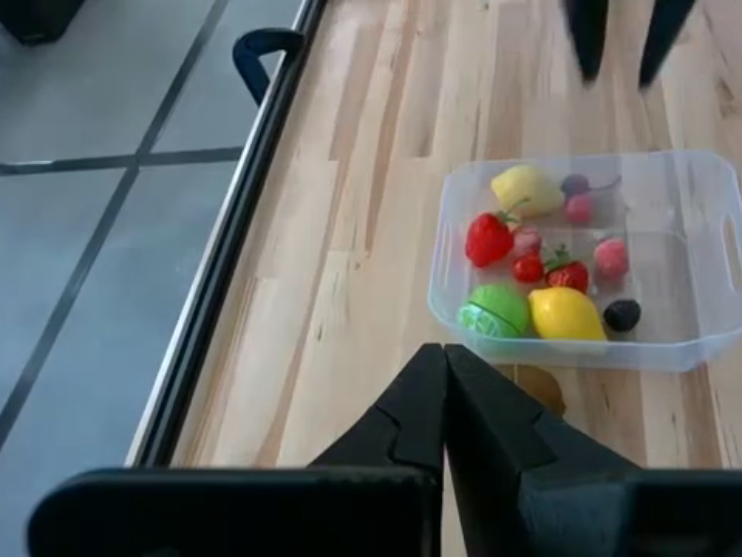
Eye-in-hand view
How far left or right of the fingertips is the tupperware located at (725,265)?
Options: 0.231 meters to the right | 0.231 meters to the left
Answer:
0.231 meters to the right
How far in the gripper's pointing direction does the tupperware located at (725,265) lie beyond the fingertips?
Options: 0.175 meters | 0.262 meters | 0.393 meters | 0.588 meters
Answer:
0.262 meters
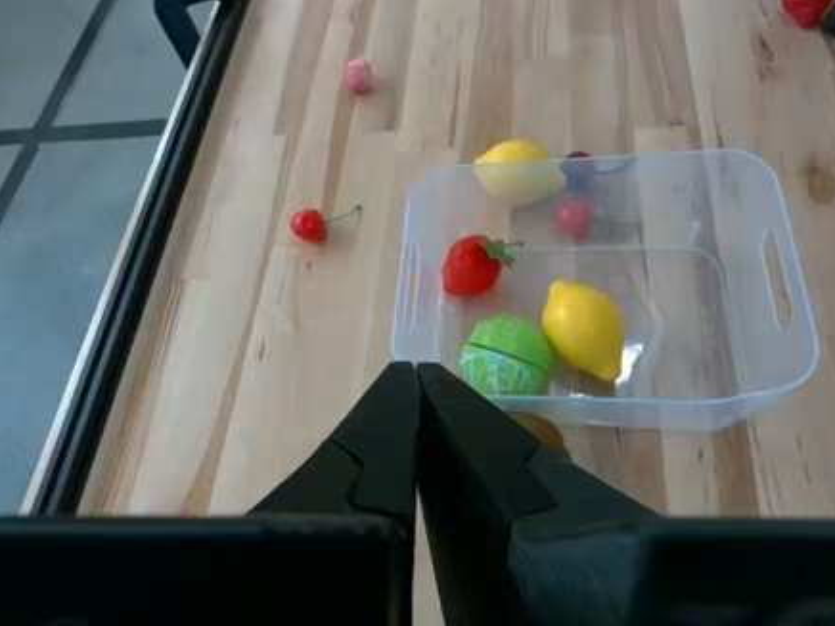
How far left or right of the fingertips is the lemon?
Options: 0.111 meters to the left | 0.111 meters to the right
Answer:
0.111 meters to the right
How far in the gripper's pointing direction does the lemon lie beyond the fingertips?
Options: 0.229 meters | 0.722 meters | 1.283 meters | 0.406 meters
Answer:
0.229 meters
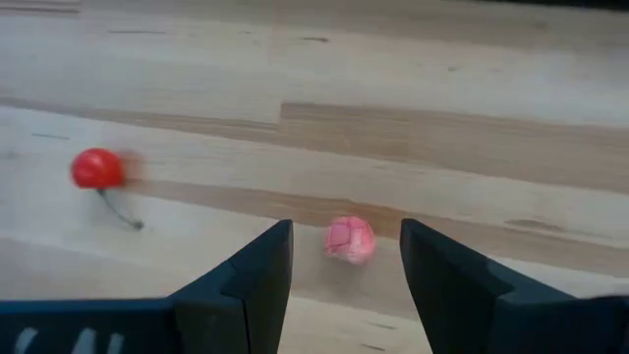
How far left or right of the fingertips is the small pink fruit?
Answer:
0.006 meters to the right
How far in the gripper's pointing direction does the small pink fruit lie beyond the fingertips?
Options: 0.050 meters | 0.107 meters
Answer:
0.050 meters
